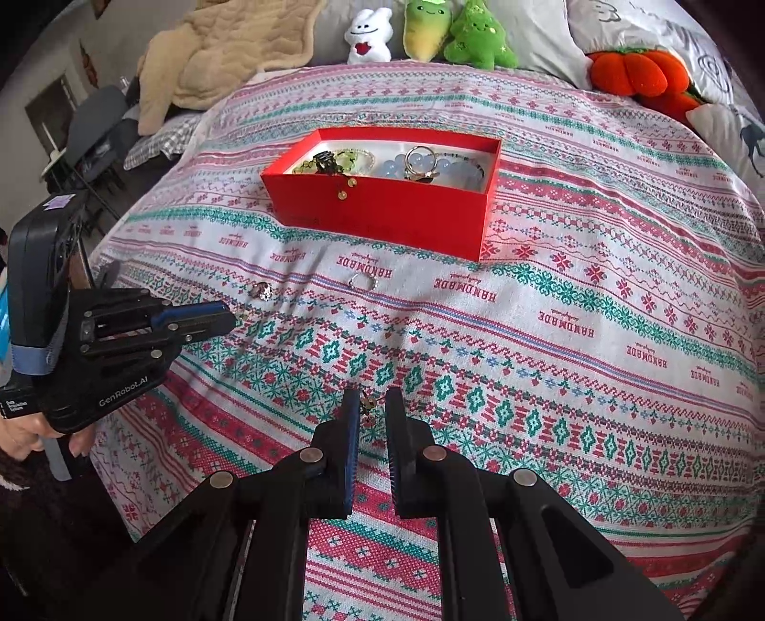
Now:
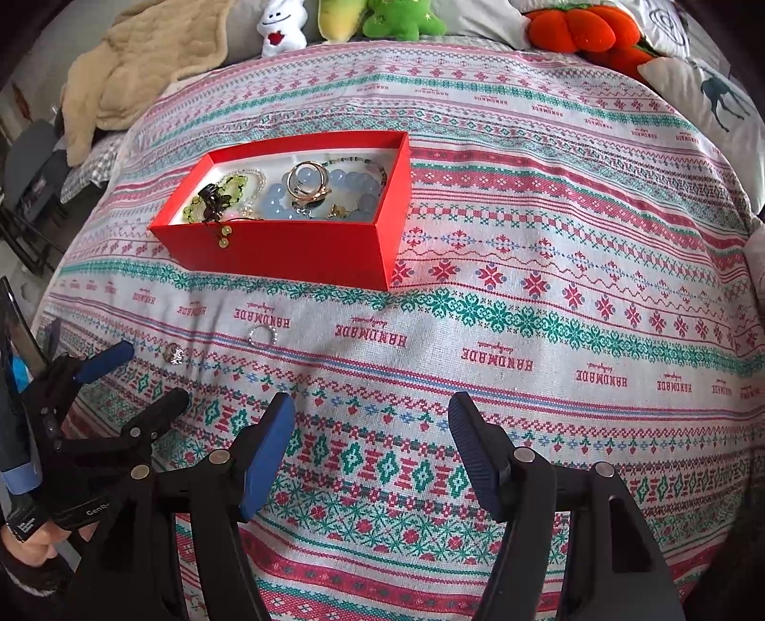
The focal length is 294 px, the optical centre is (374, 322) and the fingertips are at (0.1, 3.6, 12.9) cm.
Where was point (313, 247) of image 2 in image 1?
[428, 209]
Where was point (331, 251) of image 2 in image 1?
[442, 215]
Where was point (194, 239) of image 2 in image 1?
[310, 190]
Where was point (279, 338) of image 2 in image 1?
[379, 285]
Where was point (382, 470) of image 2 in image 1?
[471, 401]
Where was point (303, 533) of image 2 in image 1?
[388, 455]
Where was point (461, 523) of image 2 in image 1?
[535, 461]
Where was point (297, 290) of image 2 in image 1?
[400, 249]
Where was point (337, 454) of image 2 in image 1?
[431, 382]
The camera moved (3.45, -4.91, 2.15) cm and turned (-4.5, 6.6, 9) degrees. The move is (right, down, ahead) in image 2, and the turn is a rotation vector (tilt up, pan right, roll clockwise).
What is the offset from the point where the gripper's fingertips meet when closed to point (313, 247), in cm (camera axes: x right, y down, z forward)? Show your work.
In image 1: (428, 209)
Lens distortion: too large to triangulate
Depth by eye ≈ 15.2 cm
Right of the camera = (x - centre x) × depth / focal length = (313 - 374) × 15.2 / 294 = -3.2 cm
Down from the camera = (y - centre y) × depth / focal length = (247 - 322) × 15.2 / 294 = -3.9 cm
Offset = (right, down, depth) - fingertips = (-3.2, -3.9, 15.2) - (0.1, 3.6, 12.9) = (-3.3, -7.5, 2.3) cm
Between the fingers? no
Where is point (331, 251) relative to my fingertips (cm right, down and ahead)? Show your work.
In image 1: (442, 215)
Lens distortion: too large to triangulate
Depth by eye ≈ 15.2 cm
Right of the camera ≈ -2.3 cm
Down from the camera ≈ -3.8 cm
Offset = (right, down, depth) - fingertips = (-2.3, -3.8, 15.2) - (0.1, 3.6, 12.9) = (-2.4, -7.4, 2.3) cm
Between the fingers? no
